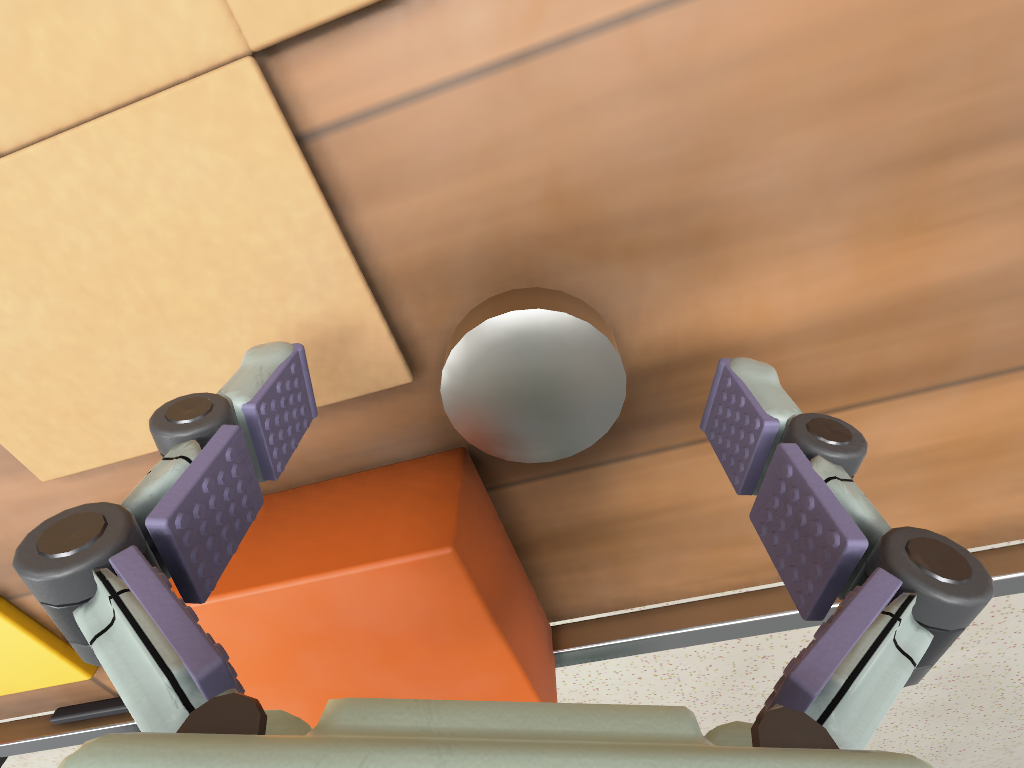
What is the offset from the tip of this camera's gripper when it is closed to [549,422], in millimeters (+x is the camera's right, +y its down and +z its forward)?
(13, 13, 32)

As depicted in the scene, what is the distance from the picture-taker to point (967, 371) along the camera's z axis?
0.18 metres

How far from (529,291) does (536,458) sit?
59 millimetres

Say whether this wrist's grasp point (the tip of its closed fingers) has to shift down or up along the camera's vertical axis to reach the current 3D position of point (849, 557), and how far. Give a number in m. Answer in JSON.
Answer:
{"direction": "down", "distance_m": 0.028}

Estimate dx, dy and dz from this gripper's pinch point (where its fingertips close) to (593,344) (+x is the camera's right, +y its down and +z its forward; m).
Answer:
(0.025, -0.012, 0.017)

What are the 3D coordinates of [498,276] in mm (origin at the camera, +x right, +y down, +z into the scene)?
(-4, -34, 164)

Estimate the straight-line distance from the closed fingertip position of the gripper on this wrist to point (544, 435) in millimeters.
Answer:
41

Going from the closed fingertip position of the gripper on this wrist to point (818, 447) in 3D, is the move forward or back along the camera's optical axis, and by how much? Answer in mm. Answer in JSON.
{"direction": "back", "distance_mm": 37}

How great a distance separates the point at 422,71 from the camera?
0.13 metres

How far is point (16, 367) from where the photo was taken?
0.578ft

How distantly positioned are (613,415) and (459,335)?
57 mm

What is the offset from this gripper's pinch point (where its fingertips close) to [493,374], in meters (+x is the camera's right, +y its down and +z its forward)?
(-0.006, -0.003, 0.022)

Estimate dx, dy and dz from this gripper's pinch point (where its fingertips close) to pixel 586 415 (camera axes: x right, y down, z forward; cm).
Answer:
(2.5, 1.0, 3.1)

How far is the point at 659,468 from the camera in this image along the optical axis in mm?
207

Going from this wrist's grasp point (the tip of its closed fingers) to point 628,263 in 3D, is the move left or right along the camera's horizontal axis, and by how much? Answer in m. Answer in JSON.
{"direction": "right", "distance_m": 0.036}

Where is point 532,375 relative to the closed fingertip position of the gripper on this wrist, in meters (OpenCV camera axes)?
(0.007, -0.003, 0.022)

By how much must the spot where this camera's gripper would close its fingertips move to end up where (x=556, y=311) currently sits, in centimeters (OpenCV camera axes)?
(1.3, -2.1, 1.2)

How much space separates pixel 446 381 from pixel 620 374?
2.17 inches

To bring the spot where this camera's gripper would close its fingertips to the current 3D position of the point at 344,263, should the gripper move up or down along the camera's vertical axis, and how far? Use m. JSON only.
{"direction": "up", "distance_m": 0.036}

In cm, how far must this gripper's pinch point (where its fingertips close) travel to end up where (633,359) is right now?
5.9
